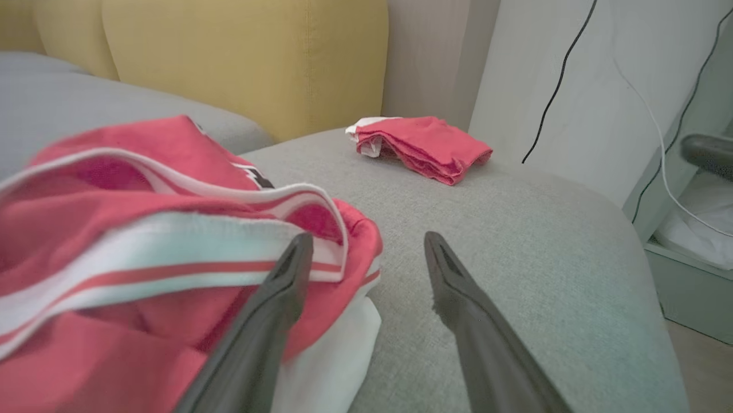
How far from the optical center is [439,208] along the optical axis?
26.3cm

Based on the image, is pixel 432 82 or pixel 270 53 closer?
pixel 270 53

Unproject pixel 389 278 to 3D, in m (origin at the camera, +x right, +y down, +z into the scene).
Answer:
(0.014, 0.037, 0.175)

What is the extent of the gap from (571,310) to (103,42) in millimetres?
1632

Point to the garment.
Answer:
[144,241]

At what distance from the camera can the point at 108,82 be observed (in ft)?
2.458

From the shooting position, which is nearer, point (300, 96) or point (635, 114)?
point (300, 96)

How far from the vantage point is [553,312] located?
0.573 feet

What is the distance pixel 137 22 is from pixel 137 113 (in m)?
0.621

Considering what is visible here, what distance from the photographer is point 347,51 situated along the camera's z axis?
593 millimetres

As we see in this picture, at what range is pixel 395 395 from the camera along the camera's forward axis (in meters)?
0.119

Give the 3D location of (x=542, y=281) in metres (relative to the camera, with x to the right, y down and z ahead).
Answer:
(0.126, 0.045, 0.198)

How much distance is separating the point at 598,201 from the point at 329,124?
51.5 centimetres

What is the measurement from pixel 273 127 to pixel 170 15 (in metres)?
0.463

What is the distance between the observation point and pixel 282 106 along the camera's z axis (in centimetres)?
60.7

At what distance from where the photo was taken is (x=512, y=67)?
807 millimetres

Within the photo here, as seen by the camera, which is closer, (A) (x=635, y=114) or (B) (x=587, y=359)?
(B) (x=587, y=359)

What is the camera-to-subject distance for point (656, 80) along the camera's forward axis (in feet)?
2.095
